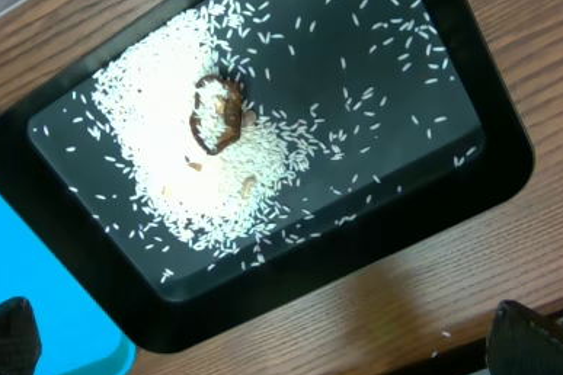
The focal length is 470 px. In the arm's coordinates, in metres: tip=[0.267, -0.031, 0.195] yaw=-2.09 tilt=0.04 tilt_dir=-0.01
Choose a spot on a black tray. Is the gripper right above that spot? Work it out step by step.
Black tray: pixel (431, 192)
Going straight down, the gripper lands at: (270, 82)
Gap right in the picture ≈ 0.102 m
Gap up in the picture ≈ -0.068 m
Picture right, in the arm's axes = (cos(yaw), sin(yaw)) = (cos(-2.09), sin(-2.09)) = (-0.496, -0.868)
Picture up, in the arm's axes = (-sin(yaw), cos(yaw)) = (0.868, -0.496)
Move = gap right × picture right + gap up × picture up = 0.102 × (-0.496, -0.868) + (-0.068) × (0.868, -0.496) = (-0.110, -0.055) m
Goal = tip + move = (0.267, -0.031) + (-0.110, -0.055) = (0.157, -0.086) m
Length of the move = √((-0.110)² + (-0.055)²) = 0.123 m
Lined up (within 0.02 m)? 0.123 ≥ 0.02, so no
